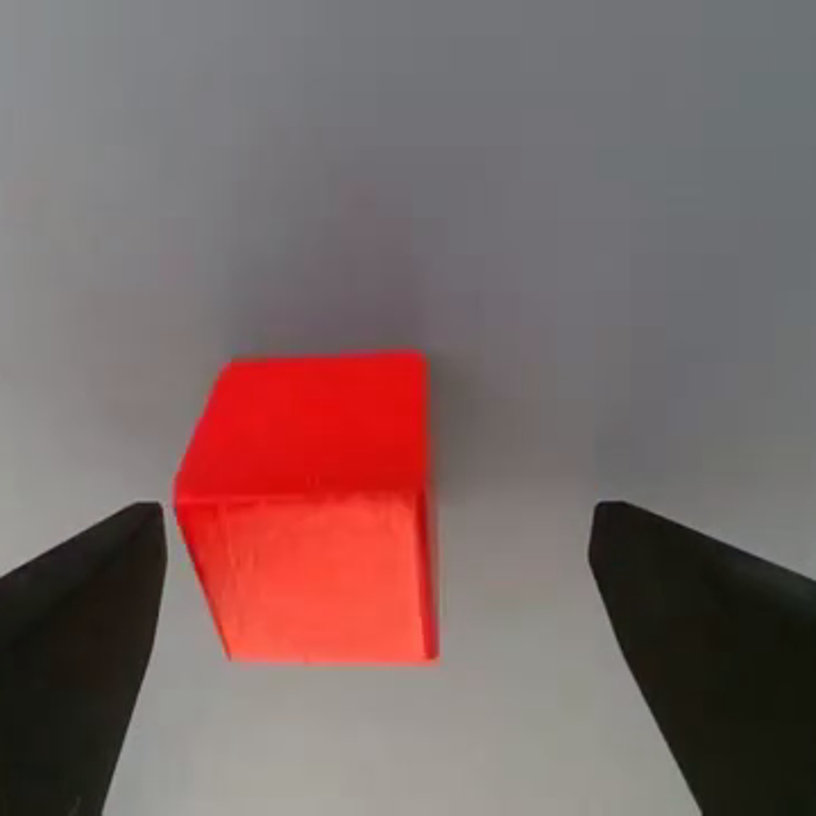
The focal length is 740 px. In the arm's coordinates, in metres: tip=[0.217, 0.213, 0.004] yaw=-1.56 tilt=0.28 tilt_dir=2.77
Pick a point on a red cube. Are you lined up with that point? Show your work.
Red cube: at (311, 506)
Going straight down, the gripper lands at: (377, 542)
Gap right in the image ≈ -0.008 m
Gap up in the image ≈ 0.022 m
Image right, in the arm's axes = (cos(yaw), sin(yaw)) = (cos(-1.56), sin(-1.56)) = (0.011, -1.000)
Image up, in the arm's axes = (-sin(yaw), cos(yaw)) = (1.000, 0.011)
Move = gap right · image right + gap up · image up = -0.008 · (0.011, -1.000) + 0.022 · (1.000, 0.011) = (0.022, 0.008) m
New position = tip + move = (0.217, 0.213) + (0.022, 0.008) = (0.239, 0.221) m
Length of the move = √(0.022² + 0.008²) = 0.023 m
Lined up (within 0.02 m)? 0.023 ≥ 0.02, so no
